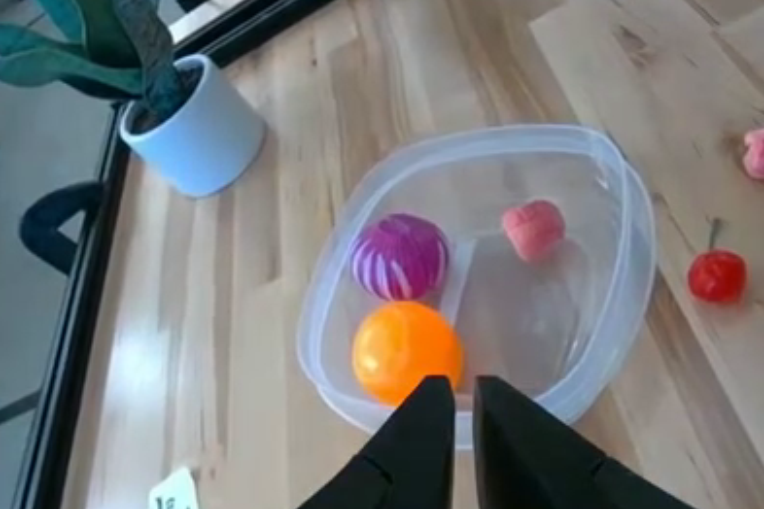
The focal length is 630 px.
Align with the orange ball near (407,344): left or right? left
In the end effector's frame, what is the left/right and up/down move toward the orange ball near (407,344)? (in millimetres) 14 left and 65 down
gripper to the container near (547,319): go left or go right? right
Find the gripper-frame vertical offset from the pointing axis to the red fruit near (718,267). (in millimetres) 24 down
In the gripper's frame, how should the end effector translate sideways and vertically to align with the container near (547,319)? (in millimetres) 55 right and 61 down
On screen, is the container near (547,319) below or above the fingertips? above
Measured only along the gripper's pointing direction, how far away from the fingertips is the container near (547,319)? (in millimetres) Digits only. 195
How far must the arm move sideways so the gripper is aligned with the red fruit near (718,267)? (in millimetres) 121 right
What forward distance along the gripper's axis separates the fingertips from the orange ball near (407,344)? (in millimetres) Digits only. 173
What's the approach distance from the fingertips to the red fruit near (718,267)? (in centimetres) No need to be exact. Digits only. 16
